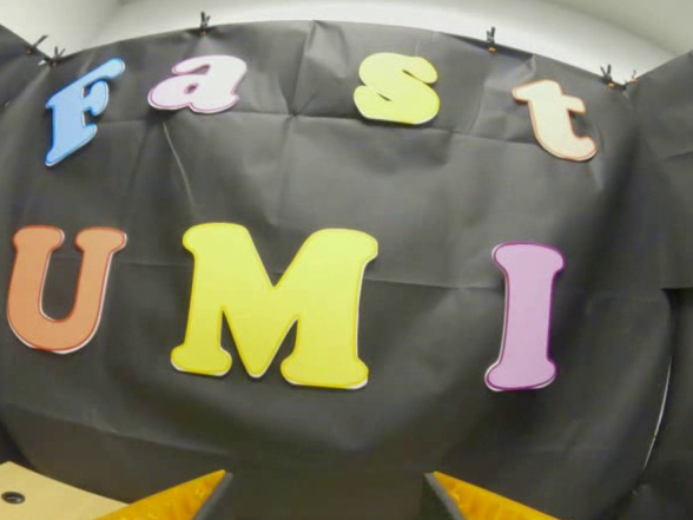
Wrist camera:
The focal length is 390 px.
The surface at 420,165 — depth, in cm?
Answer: The camera is 76 cm from the surface at 420,165.
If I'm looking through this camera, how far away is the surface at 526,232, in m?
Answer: 0.70 m from the camera.
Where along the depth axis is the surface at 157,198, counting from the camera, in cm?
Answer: Approximately 69 cm.
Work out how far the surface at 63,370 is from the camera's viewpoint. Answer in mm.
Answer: Depth: 569 mm.
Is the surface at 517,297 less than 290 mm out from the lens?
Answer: no
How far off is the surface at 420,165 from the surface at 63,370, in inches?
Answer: Roughly 35 in in a straight line.
